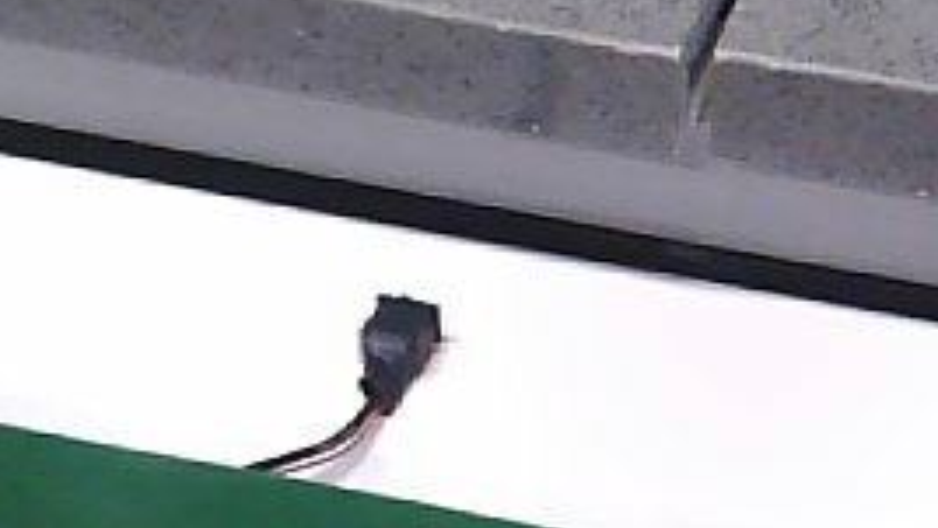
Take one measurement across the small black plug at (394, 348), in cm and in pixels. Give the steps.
Physical span: about 3.6 cm
Opposite edges: (368, 401), (418, 301)
Span in the image = sqrt((418 - 368)^2 + (401 - 301)^2) = 112 px
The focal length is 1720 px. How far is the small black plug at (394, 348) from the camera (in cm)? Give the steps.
Distance = focal length * physical span / span in the image = 1720 * 3.6 / 112 = 55.3 cm
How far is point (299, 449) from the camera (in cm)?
50.6
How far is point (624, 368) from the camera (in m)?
0.545
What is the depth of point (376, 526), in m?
0.399
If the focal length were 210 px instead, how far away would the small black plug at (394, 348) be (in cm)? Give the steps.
Distance = focal length * physical span / span in the image = 210 * 3.6 / 112 = 6.8 cm
